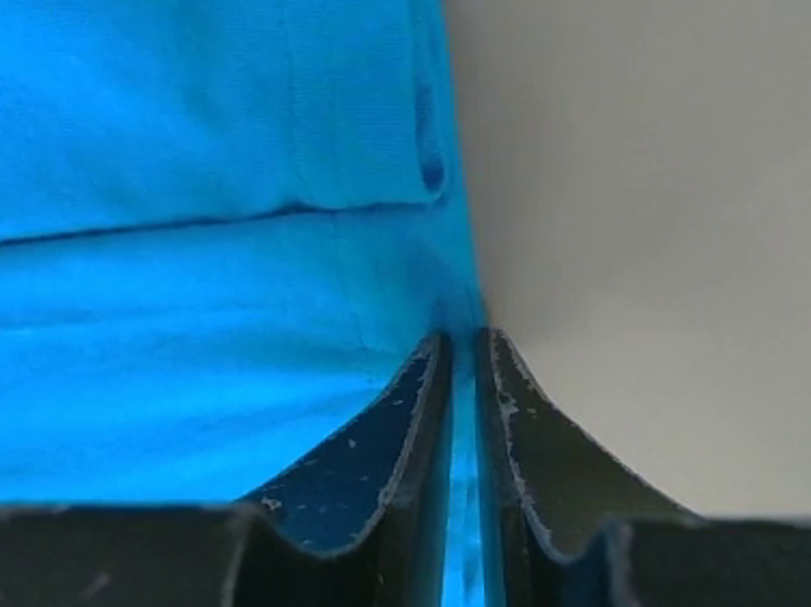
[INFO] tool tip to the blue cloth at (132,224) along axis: 0.012 meters
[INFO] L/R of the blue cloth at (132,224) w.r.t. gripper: left
